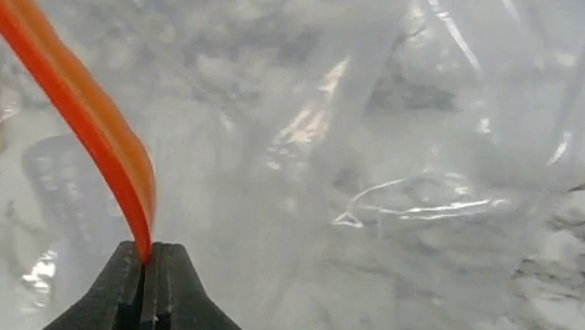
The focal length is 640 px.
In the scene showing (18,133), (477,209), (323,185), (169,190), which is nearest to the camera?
(477,209)

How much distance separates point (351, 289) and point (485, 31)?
0.533ft

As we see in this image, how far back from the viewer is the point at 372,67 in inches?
15.86

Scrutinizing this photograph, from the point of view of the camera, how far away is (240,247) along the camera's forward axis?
1.302ft

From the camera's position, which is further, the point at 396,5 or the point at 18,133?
the point at 18,133

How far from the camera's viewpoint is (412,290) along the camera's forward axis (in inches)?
13.86

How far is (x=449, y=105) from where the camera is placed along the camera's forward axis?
37.7cm

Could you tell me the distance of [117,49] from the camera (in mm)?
492

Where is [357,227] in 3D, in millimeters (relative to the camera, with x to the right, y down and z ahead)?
(35, 35, 374)

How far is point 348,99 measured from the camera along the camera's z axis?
402mm

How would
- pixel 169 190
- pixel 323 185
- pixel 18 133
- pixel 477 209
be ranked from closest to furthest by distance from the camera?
pixel 477 209
pixel 323 185
pixel 169 190
pixel 18 133

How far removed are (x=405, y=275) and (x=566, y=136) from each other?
106mm

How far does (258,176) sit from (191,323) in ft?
1.038

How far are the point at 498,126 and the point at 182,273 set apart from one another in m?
0.279

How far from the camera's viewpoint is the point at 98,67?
495mm

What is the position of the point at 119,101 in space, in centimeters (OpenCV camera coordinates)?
(-13.2, -4.8, 47.3)

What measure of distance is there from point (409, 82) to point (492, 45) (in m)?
0.047

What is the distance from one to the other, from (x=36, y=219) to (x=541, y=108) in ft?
1.146

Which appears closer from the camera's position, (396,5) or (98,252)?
(396,5)

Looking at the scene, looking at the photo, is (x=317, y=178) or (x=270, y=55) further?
(x=270, y=55)

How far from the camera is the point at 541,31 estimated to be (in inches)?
14.62

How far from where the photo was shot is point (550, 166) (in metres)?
0.348

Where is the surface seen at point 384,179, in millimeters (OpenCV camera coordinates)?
(50, 8, 377)
